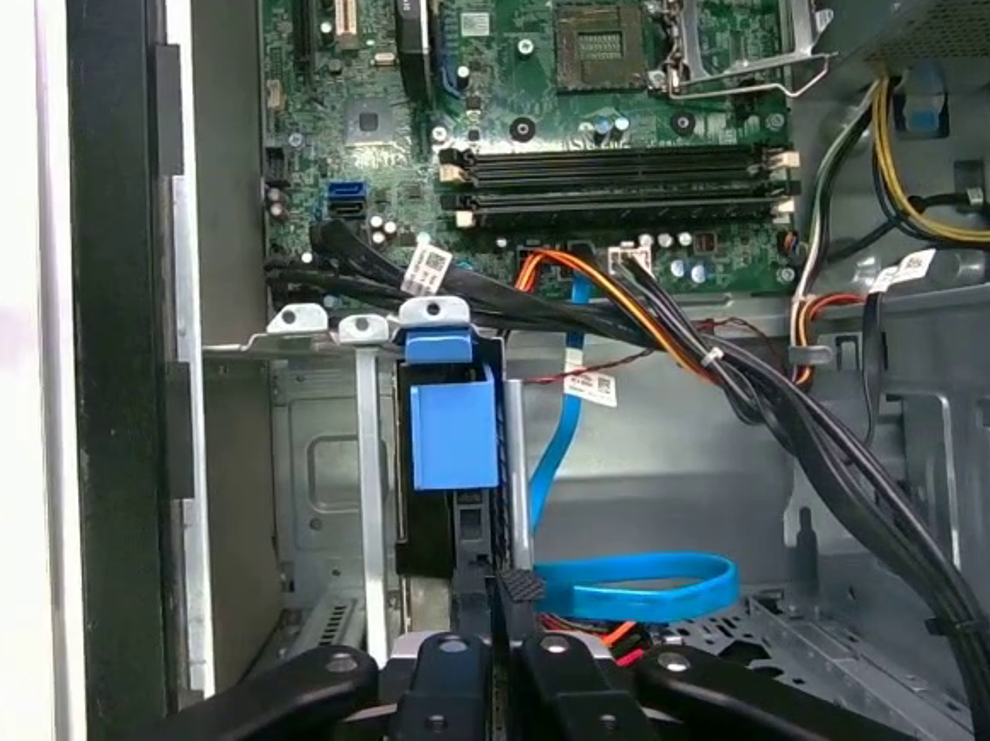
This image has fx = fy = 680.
Judging by the image, how wide do you think the square chip at (x=597, y=38) is? Report lengths in cm. No need to be exact. Return JSON.
Answer:
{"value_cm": 4}
What's the distance from my viewpoint to the square chip at (x=597, y=38)? Report lengths in cm. No need to be exact. Return JSON.
Answer:
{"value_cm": 31}
